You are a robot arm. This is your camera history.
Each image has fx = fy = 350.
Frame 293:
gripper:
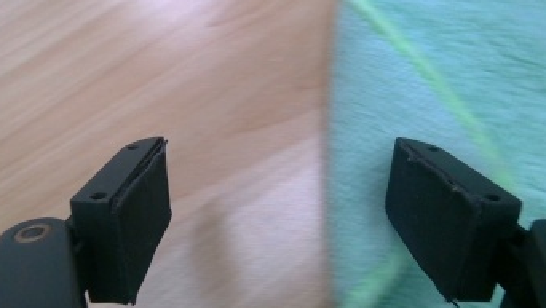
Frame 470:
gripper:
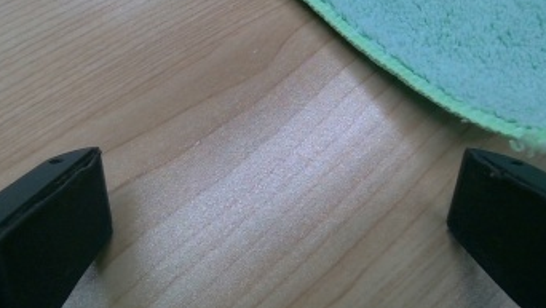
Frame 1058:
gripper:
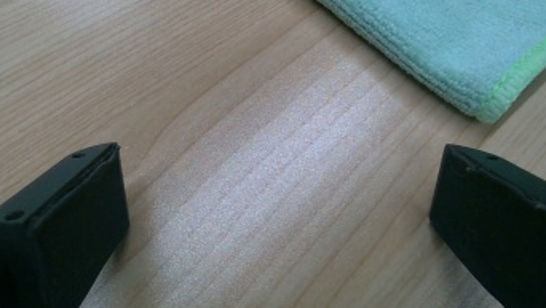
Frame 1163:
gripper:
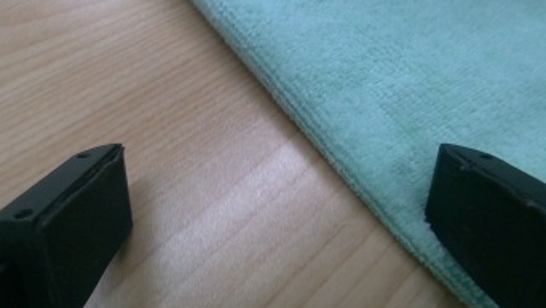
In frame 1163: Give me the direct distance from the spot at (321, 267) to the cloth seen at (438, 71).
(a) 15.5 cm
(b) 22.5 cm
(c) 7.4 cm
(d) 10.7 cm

(c)

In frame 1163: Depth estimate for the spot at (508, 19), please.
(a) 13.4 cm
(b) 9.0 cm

(a)

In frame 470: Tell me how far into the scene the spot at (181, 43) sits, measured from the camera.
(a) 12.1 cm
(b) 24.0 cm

(a)

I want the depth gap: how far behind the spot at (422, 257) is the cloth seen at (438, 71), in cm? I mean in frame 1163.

2.1 cm

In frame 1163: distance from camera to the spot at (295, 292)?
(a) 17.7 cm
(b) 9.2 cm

(b)

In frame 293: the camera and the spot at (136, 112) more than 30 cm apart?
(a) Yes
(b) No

(b)

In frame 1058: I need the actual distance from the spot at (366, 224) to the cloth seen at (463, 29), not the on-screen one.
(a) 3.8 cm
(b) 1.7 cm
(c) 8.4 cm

(c)

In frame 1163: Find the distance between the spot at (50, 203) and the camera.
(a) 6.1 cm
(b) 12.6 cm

(a)

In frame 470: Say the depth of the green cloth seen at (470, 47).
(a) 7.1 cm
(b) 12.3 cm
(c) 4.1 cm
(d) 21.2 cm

(b)

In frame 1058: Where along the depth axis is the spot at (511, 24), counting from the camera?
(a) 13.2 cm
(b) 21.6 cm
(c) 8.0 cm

(a)

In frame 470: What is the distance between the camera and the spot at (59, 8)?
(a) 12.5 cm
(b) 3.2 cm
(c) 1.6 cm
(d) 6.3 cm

(a)

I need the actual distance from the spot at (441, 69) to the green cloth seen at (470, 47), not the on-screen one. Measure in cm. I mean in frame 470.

1.5 cm

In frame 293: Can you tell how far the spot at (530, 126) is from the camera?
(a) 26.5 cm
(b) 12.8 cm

(b)

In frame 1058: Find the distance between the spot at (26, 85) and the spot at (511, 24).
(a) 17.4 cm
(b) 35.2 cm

(a)

